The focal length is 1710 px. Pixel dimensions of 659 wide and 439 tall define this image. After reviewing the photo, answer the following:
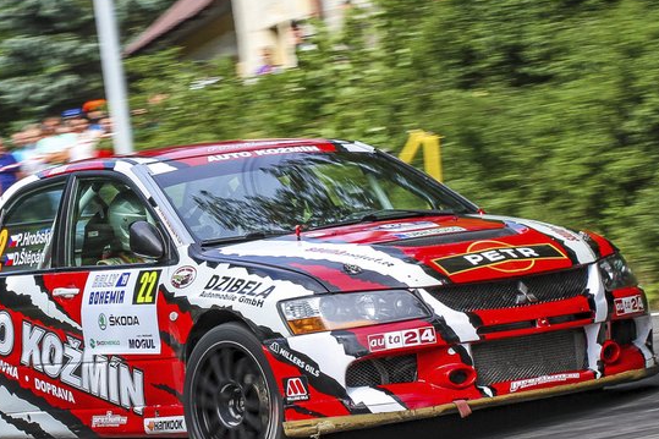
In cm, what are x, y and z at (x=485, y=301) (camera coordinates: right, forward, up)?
(67, 735, -35)

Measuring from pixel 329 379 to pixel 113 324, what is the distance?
1581 millimetres

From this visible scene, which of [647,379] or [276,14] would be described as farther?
[276,14]

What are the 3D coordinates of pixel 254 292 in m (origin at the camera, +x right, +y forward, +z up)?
(-0.32, 7.37, -0.32)

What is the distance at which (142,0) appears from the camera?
1619 inches

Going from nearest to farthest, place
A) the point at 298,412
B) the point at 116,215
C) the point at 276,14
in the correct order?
the point at 298,412
the point at 116,215
the point at 276,14

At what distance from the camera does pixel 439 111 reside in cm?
1679

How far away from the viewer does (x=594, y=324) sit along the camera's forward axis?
25.4ft

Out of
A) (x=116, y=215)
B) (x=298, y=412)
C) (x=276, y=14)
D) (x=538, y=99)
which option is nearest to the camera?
(x=298, y=412)

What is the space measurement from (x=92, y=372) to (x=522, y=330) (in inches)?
89.4

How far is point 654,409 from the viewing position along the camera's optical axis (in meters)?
7.86

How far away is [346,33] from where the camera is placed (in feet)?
66.7

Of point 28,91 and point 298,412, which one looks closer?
point 298,412

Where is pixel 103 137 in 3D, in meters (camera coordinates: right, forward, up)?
(-3.03, 22.70, 1.10)

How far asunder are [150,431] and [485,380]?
5.60 feet

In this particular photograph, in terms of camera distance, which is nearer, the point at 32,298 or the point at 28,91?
the point at 32,298

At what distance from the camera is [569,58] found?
1567cm

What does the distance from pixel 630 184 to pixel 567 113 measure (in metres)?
0.86

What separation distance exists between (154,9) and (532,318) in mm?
34485

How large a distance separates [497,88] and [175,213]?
9.32 m

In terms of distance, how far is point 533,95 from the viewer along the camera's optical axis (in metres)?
15.9

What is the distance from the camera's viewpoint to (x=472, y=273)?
7.35 metres

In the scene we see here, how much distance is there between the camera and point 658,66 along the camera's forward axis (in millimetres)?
14574
